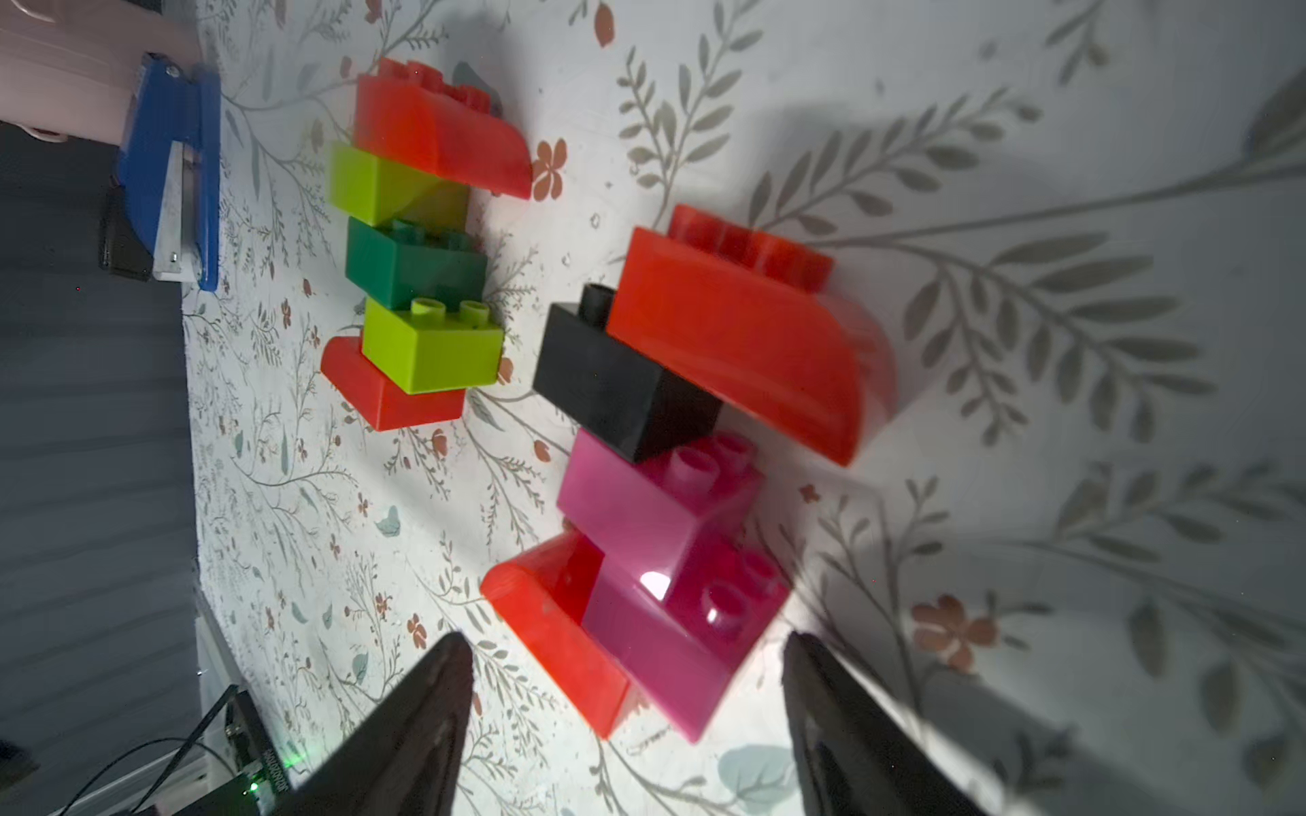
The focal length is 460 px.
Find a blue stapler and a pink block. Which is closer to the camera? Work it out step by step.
Blue stapler: at (160, 202), depth ~ 32.8 cm
Pink block: at (677, 641), depth ~ 8.7 cm
Depths: 8.7 < 32.8
Closer to the camera: pink block
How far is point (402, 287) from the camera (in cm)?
14.0
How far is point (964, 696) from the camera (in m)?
0.09
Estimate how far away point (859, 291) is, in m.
0.09
